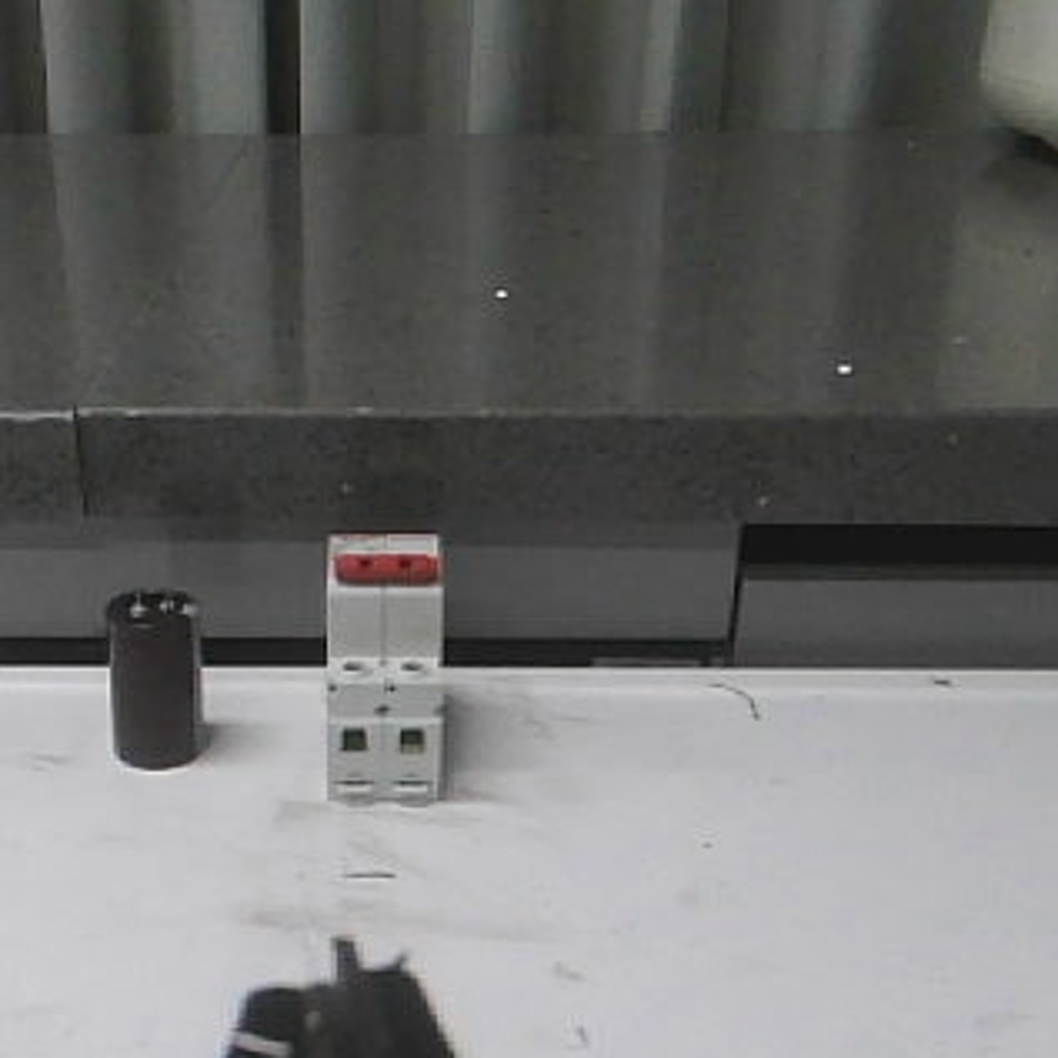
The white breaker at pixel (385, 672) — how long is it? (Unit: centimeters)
8 centimetres
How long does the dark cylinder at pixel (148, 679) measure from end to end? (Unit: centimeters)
6 centimetres
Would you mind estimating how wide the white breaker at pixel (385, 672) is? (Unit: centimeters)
3 centimetres
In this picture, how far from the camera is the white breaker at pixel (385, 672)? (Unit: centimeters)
49 centimetres
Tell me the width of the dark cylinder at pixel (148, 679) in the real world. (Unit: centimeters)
3 centimetres
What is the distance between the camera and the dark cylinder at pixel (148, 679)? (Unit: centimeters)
51 centimetres
